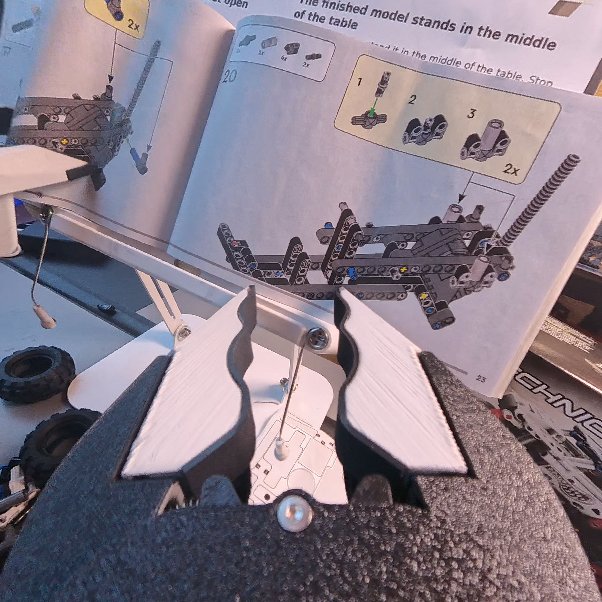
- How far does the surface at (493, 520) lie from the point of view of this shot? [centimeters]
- The z-distance from the camera to the surface at (493, 520) is 5.2 cm.
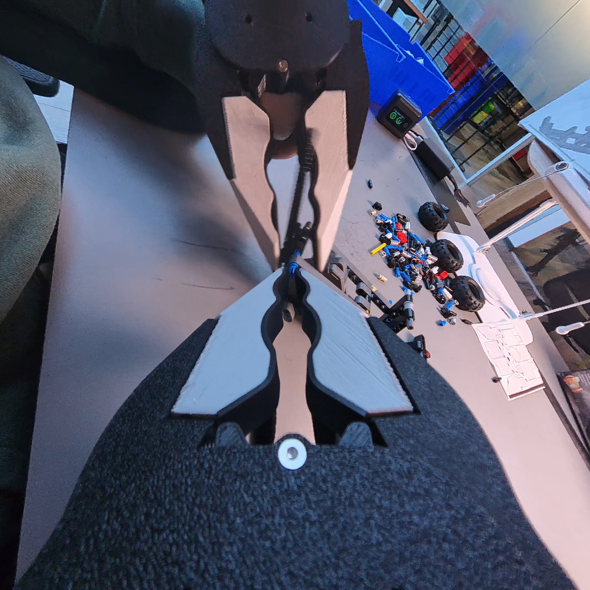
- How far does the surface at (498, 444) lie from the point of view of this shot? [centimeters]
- The z-distance from the camera to the surface at (498, 444) is 27.7 cm.
